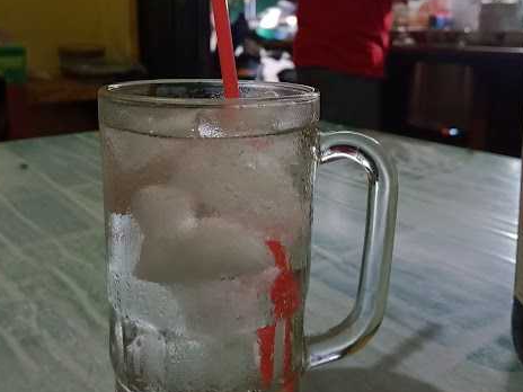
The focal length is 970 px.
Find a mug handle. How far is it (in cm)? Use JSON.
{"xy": [371, 248], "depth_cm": 36.0}
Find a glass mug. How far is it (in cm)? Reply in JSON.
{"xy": [221, 269], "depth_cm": 32.6}
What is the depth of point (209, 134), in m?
0.327
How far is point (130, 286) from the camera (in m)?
0.338
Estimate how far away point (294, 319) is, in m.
0.347
